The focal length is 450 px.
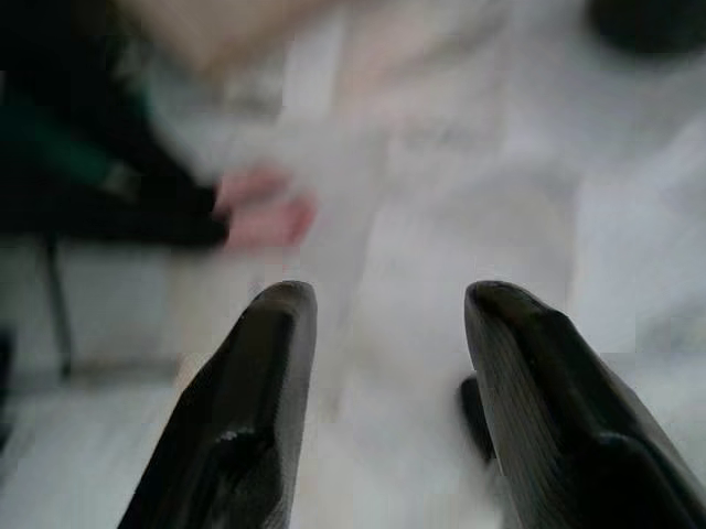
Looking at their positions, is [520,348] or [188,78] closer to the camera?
[520,348]

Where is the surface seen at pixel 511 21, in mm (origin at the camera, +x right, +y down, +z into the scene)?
(287, -448, 838)

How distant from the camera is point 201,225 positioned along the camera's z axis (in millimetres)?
756

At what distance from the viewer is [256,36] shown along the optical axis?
0.86m

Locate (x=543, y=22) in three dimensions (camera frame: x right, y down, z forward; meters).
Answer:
(0.344, -0.442, 0.832)

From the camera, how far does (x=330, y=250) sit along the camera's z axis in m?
0.80

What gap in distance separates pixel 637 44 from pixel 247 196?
0.73 metres

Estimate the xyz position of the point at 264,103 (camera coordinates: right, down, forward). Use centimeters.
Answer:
(-18.6, -31.7, 90.0)

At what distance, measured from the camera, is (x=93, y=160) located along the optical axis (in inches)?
32.67

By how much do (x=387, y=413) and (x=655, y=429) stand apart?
66.7cm

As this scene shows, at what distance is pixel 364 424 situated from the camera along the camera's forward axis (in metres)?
0.70

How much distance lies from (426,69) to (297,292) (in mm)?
845

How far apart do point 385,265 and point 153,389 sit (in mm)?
488

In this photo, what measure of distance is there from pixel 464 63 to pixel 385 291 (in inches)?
17.71

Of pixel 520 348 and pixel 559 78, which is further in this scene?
pixel 559 78

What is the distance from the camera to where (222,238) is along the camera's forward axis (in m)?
0.78

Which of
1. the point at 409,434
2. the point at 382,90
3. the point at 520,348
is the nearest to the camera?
the point at 520,348

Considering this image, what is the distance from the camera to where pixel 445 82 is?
828 millimetres

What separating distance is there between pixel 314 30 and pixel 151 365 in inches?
28.73

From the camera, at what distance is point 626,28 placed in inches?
29.93

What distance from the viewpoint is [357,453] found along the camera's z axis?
2.259 feet

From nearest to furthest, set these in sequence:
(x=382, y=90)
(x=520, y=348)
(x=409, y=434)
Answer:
(x=520, y=348)
(x=409, y=434)
(x=382, y=90)

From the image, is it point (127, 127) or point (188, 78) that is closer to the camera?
point (127, 127)
